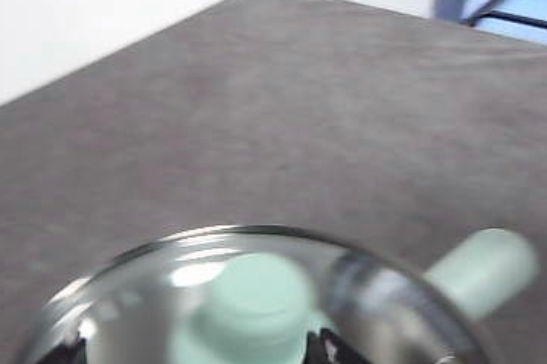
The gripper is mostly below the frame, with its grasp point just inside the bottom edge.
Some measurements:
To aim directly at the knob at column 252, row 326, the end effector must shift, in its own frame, down.
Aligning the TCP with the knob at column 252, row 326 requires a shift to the right.
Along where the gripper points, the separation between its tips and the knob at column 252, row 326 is 6.1 cm.
